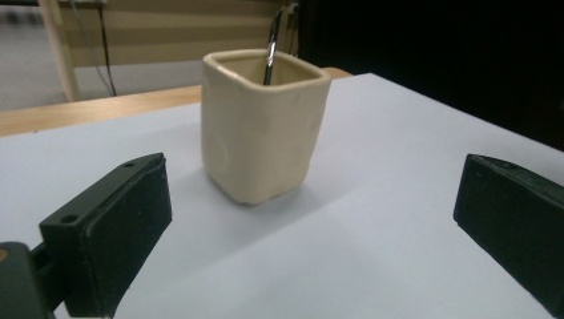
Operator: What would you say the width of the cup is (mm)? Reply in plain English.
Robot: The cup has a width of 98 millimeters.
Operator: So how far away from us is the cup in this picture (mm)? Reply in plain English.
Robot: Seen from the camera, the cup lies at a depth of 196 millimeters.
